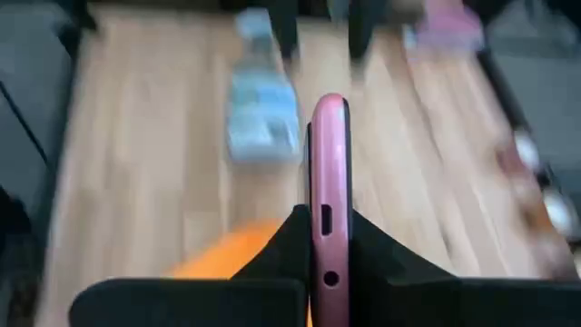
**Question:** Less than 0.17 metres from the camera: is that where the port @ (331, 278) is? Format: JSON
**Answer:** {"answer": true}

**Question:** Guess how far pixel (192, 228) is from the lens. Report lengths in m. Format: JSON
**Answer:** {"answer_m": 0.357}

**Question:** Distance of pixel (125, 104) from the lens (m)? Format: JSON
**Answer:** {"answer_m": 0.407}

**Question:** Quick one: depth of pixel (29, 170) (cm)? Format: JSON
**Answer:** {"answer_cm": 34.6}

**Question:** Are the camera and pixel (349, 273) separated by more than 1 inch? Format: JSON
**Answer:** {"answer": true}

